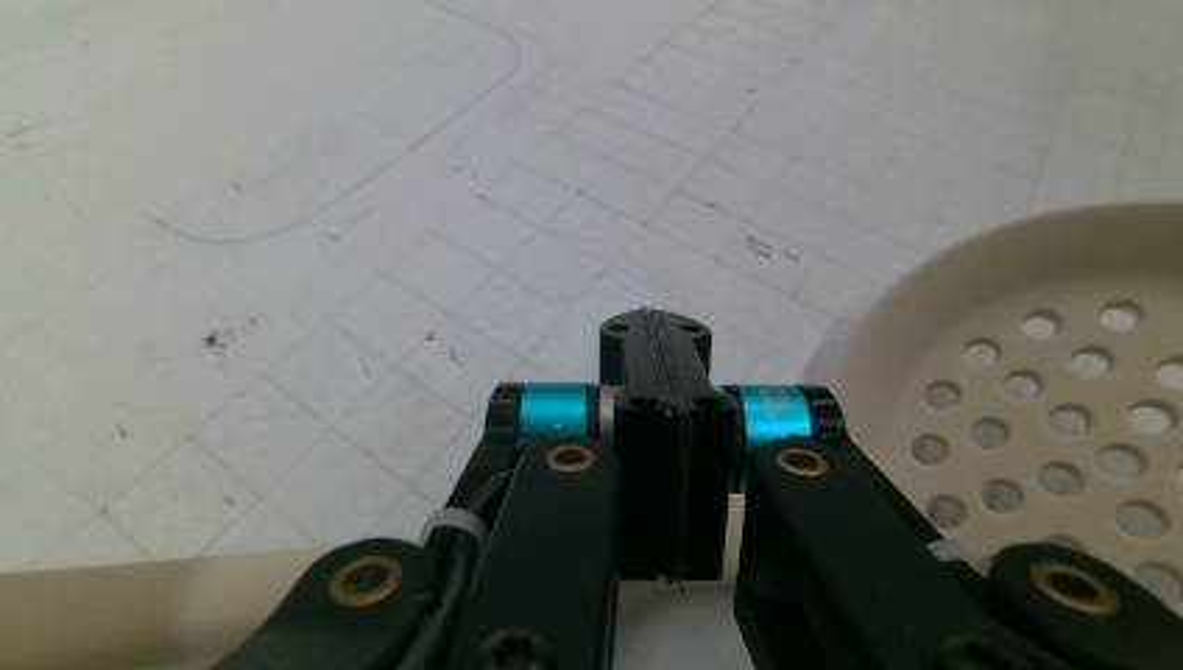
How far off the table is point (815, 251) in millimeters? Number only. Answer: 0
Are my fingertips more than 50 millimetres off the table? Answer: No.
